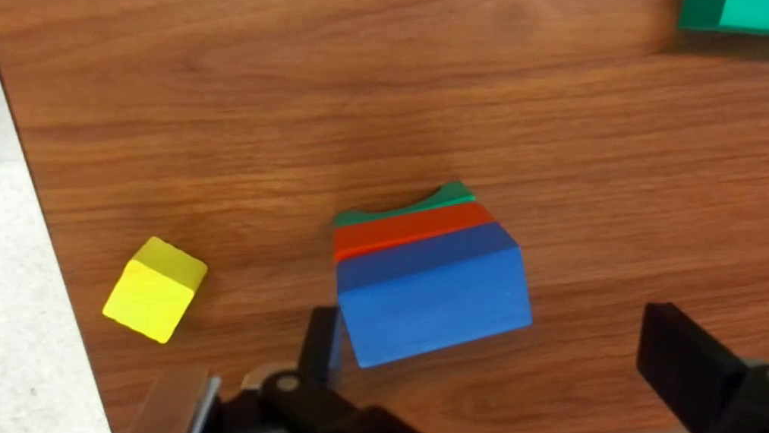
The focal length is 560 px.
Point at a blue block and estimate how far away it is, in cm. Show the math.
Pixel: (434, 291)
Edges: (420, 241), (447, 346)
Size in the image = √((447 − 420)² + (346 − 241)²) = 108 px
Actual size ≈ 3.9 cm
Distance from the camera = focal length × actual size ÷ size in the image = 560 × 3.9 ÷ 108 = 20.2 cm
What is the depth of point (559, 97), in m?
0.256
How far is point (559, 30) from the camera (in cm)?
24.6
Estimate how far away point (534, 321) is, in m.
0.298
